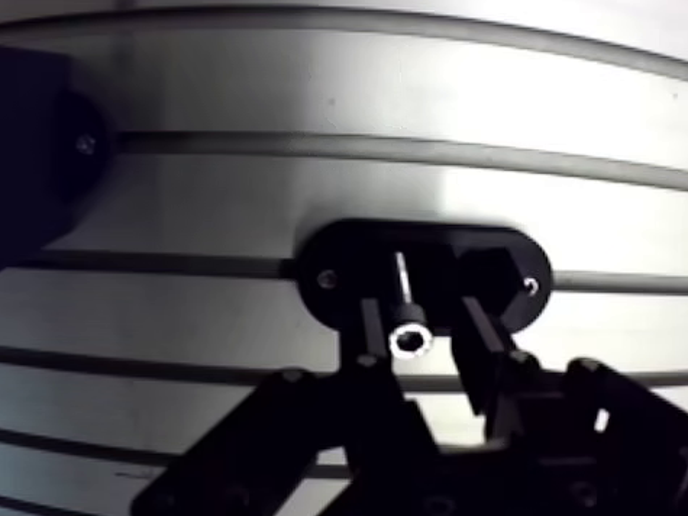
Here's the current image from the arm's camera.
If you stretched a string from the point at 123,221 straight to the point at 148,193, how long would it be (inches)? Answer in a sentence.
Measured point to point, the point at 123,221 and the point at 148,193 are 0.6 inches apart.
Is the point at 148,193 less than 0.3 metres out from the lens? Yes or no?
yes
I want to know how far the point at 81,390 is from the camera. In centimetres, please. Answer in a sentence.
Seen from the camera, the point at 81,390 lies at a depth of 23.7 centimetres.
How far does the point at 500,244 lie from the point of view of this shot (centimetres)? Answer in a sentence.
The point at 500,244 sits 21.6 centimetres from the camera.
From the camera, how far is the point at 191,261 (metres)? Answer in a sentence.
The distance between the lens and the point at 191,261 is 0.229 metres.
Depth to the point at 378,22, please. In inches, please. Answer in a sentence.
The range from the camera to the point at 378,22 is 8.1 inches.
